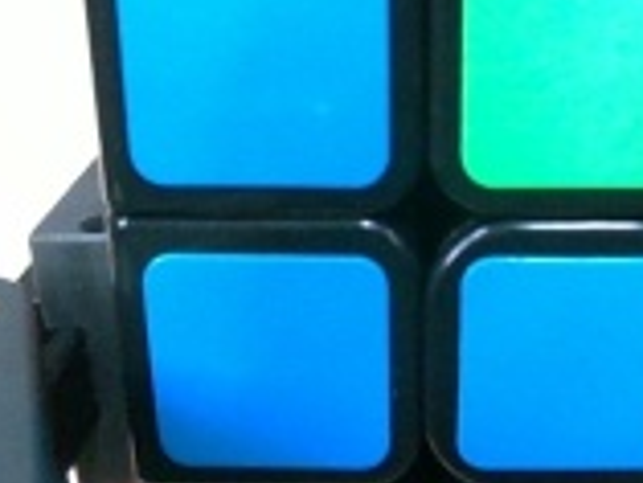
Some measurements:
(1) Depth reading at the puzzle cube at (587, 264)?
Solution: Looks like 6.8cm.
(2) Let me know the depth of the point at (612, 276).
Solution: About 6.8cm.
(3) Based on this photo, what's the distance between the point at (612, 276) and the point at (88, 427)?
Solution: Estimated: 4.7cm.
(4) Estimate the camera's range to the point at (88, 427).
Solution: Approximately 8.3cm.
